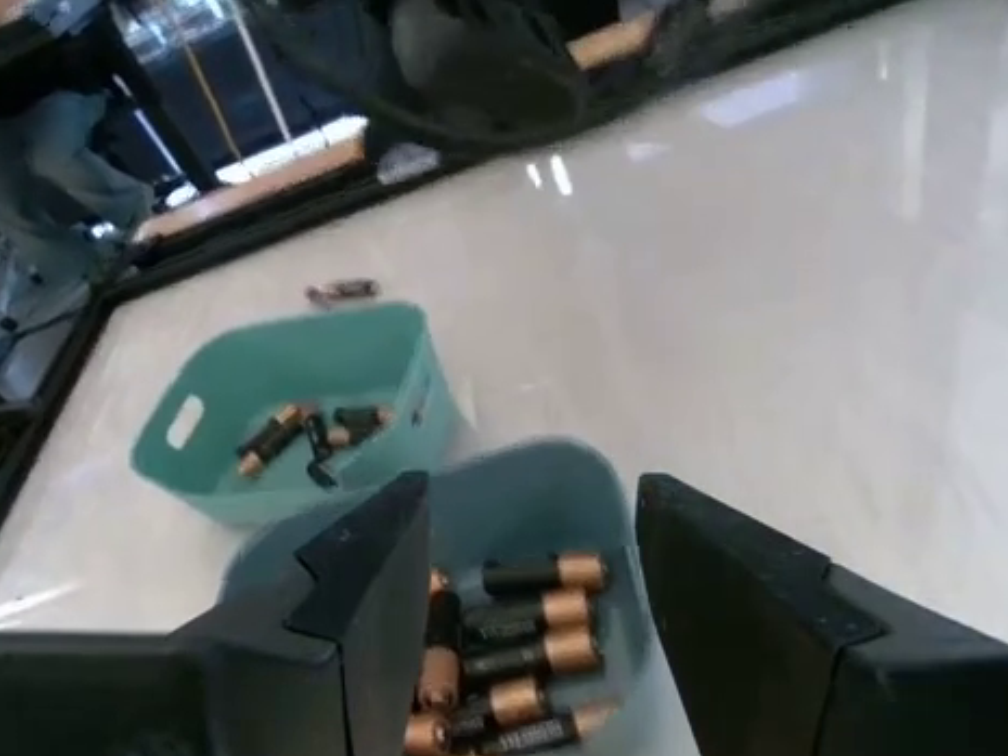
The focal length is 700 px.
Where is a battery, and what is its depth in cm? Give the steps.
Position in the image: (499, 622)
Edges: (465, 630), (590, 604)
Apparent size = √((590 - 465)² + (630 - 604)²) = 128 px
True size ≈ 4.9 cm
Depth = focal length · true size / apparent size = 700 · 4.9 / 128 = 26.8 cm
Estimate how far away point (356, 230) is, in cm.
56.5
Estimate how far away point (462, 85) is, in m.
0.198
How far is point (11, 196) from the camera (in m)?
2.648
